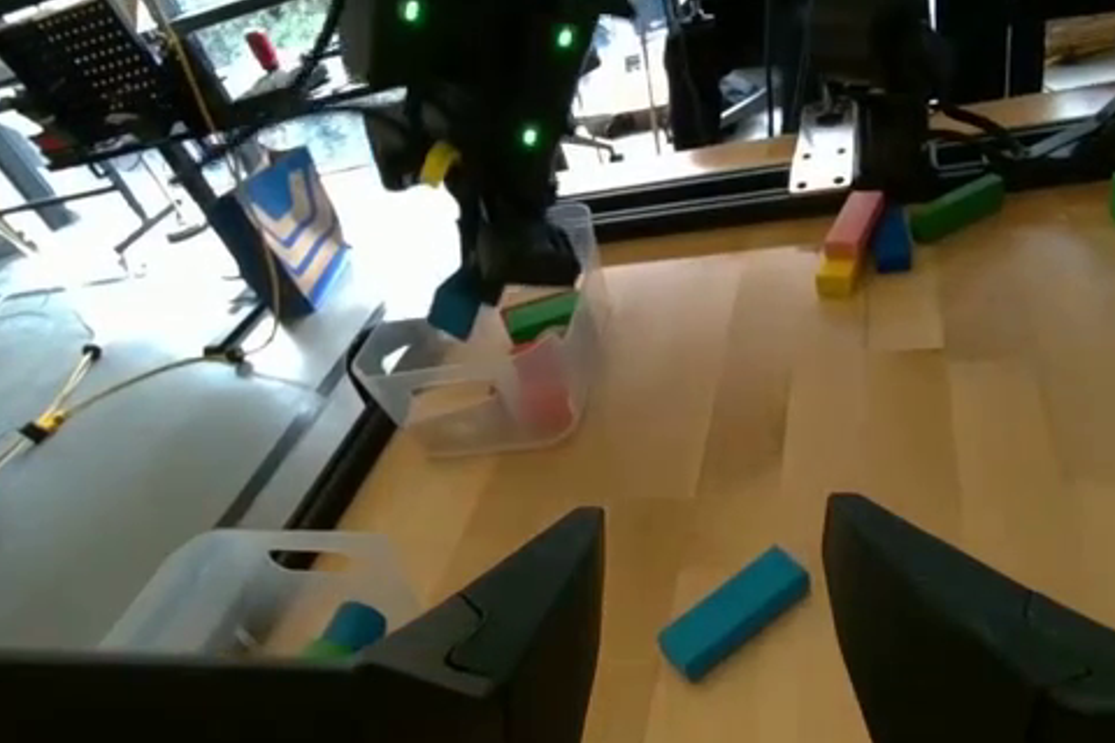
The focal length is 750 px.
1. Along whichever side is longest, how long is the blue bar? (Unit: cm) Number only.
7.7
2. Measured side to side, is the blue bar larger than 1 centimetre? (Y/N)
Y.
